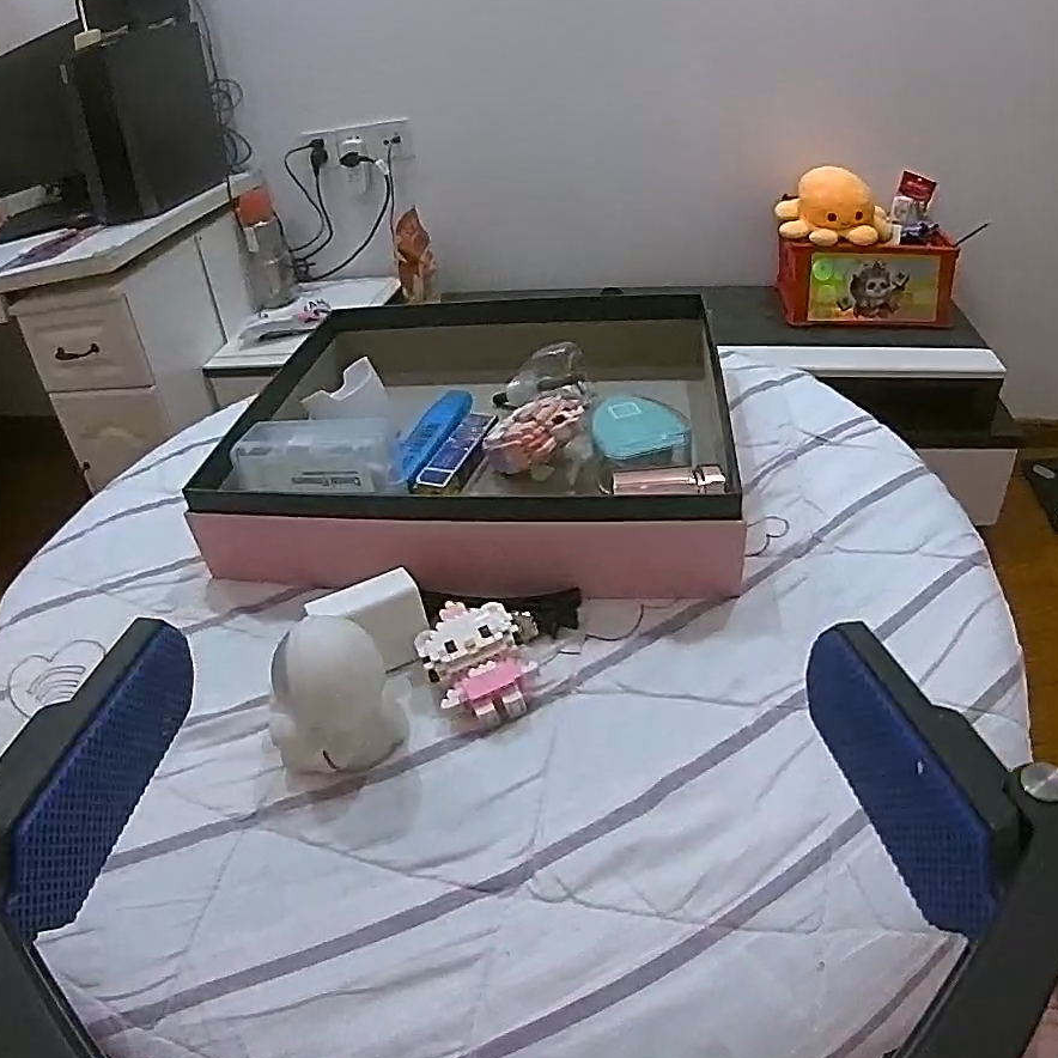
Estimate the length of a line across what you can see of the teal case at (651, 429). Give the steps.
Real size ~ 5.2 cm
Endpoints: (593, 432), (688, 428)
Apparent size = sqrt((688 - 593)**2 + (432 - 428)**2) = 95 px
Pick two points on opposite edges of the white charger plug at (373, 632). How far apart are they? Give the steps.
Real size ~ 4.1 cm
Endpoints: (355, 584), (388, 670)
Apparent size = sqrt((388 - 355)**2 + (670 - 584)**2) = 92 px
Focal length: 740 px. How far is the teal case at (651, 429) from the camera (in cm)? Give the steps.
Depth = focal length * real size / apparent size = 740 * 5.2 / 95 = 40.5 cm
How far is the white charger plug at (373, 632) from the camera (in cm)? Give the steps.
Depth = focal length * real size / apparent size = 740 * 4.1 / 92 = 33.0 cm
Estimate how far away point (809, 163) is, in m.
1.295
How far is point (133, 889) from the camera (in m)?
0.218
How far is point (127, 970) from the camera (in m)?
0.188
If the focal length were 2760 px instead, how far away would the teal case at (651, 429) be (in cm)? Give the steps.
Depth = focal length * real size / apparent size = 2760 * 5.2 / 95 = 151.1 cm
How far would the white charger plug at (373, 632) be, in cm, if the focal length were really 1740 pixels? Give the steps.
Depth = focal length * real size / apparent size = 1740 * 4.1 / 92 = 77.5 cm
